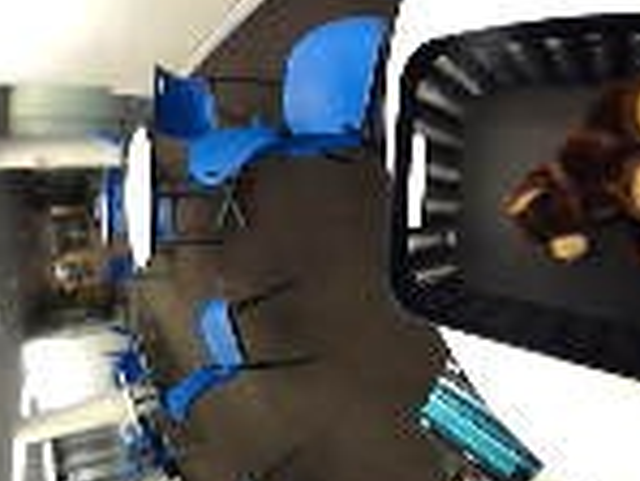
Operator: Report the depth value at pixel x=139, y=88. Round it.
Robot: 366 cm
Operator: How much distance separates the camera from pixel x=435, y=6? Round it.
Robot: 41 cm
Operator: Estimate depth: pixel x=135, y=36. Round it.
Robot: 259 cm
Operator: Please determine how far apart pixel x=332, y=285 and pixel x=268, y=367 are. Round it.
Robot: 63 cm
